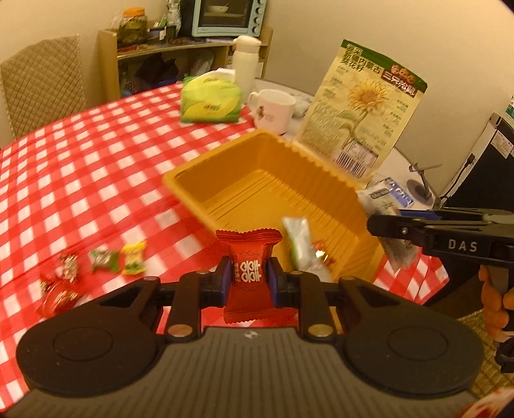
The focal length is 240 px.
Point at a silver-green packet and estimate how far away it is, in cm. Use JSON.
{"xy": [297, 238], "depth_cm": 31.1}
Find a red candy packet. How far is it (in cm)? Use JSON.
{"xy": [246, 257], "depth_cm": 14.7}
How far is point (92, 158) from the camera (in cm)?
38.4
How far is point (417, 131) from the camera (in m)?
0.84
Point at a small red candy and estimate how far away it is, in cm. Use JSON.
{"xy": [321, 256], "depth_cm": 30.2}
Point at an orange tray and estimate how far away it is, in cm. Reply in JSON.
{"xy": [251, 167], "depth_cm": 41.8}
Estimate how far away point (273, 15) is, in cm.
108.4
